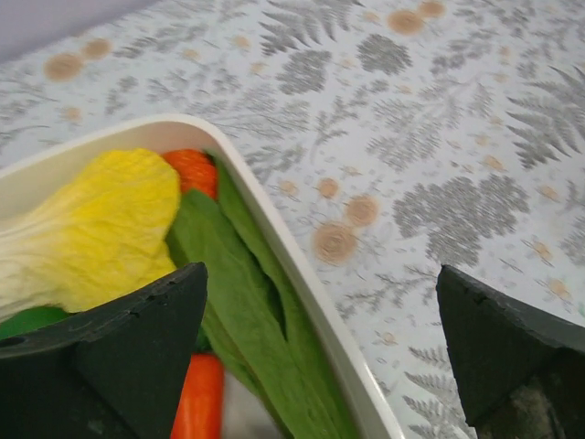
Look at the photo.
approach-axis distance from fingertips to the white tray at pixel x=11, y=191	122 mm.
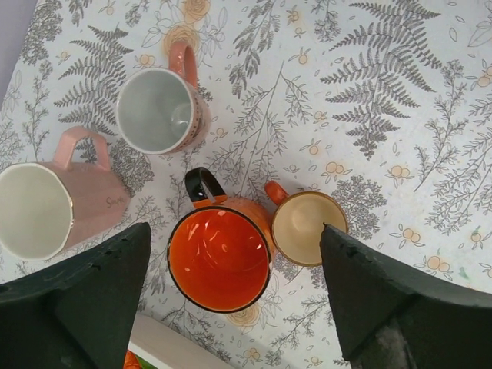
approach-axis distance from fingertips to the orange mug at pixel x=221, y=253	85 mm.
